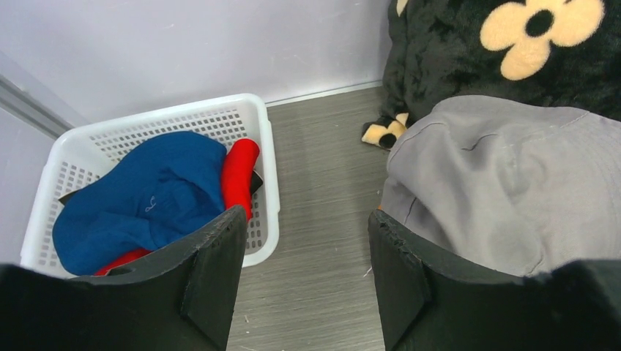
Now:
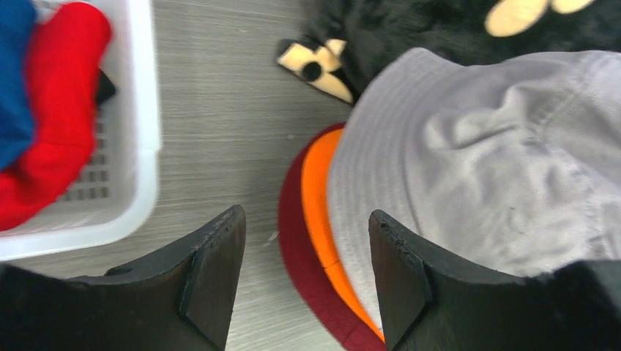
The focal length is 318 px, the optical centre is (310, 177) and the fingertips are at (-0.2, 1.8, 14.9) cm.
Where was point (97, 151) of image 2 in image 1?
[254, 218]
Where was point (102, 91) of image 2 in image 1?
[256, 183]
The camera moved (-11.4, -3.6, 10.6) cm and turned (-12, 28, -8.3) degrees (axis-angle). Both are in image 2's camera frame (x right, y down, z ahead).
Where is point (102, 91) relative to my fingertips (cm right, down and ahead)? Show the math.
Match in image 1: (256, 183)
Lens distortion: small
Corrected for the turn = (256, 183) rotated by (12, -28, 8.3) degrees = (66, 84)
Shift in x = 66 - 102 = -36 px
Pixels from centre = 66 - 310 = -244 px
Depth = (focal length * move right - pixels from centre * move ahead) / shift = (318 * (-11.4) - (-244) * 10.6) / (-36) = (-3625.2 - (-2586.4)) / (-36) = -1038.8 / (-36) = 28.9 cm
Right of the camera ≈ -19.1 cm
Down from the camera ≈ -8.0 cm
Offset = (right, down, depth) - fingertips = (-19.1, -8.0, 28.9) - (-0.2, 1.8, 14.9) = (-18.9, -9.8, 14.0) cm
Between the fingers? no
